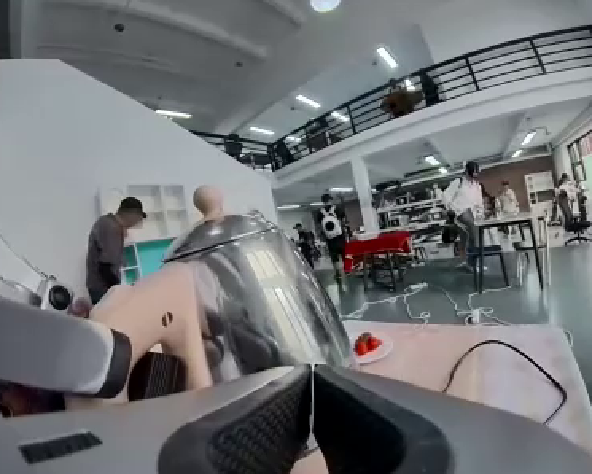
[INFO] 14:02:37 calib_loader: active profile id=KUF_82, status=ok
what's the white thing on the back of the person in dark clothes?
A backpack
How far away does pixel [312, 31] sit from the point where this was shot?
Approx. 4.14 metres.
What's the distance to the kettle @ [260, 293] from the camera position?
Approx. 0.13 metres.
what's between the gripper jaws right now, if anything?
Nothing visible
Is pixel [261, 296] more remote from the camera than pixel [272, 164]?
Nope.
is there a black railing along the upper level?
Yes, there is
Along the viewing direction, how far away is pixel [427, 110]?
Approx. 3.57 metres.
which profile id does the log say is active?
The active profile id is KUF_82.
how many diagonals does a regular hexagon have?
A regular hexagon has 9 diagonals.
